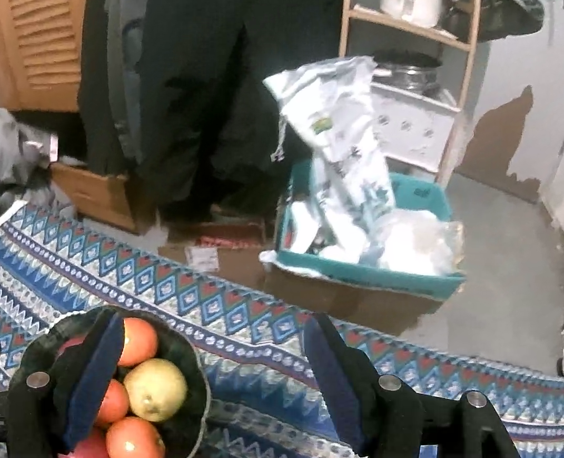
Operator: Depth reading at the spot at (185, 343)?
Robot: 0.333 m
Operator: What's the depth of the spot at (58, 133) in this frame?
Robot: 0.878 m
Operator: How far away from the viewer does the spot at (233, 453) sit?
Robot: 0.270 m
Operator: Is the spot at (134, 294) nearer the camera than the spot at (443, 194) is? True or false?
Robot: true
